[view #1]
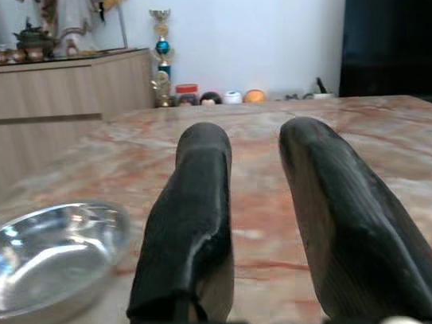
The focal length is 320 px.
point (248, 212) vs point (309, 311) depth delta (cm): 15.2
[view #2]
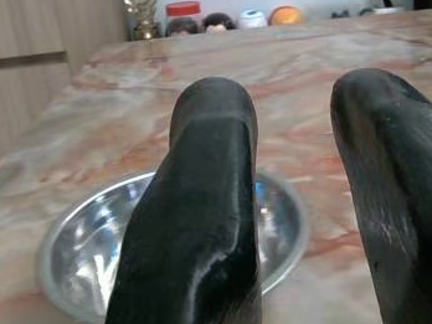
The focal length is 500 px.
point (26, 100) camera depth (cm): 100.3
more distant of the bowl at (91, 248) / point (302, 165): point (302, 165)
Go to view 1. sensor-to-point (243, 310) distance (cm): 25.1
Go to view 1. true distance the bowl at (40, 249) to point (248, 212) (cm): 22.9
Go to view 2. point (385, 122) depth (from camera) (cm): 7.3
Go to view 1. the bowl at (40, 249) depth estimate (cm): 31.5
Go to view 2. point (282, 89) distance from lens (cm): 61.1
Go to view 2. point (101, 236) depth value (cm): 29.1
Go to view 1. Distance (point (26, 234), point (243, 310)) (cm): 22.2
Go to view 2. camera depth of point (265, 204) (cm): 28.7
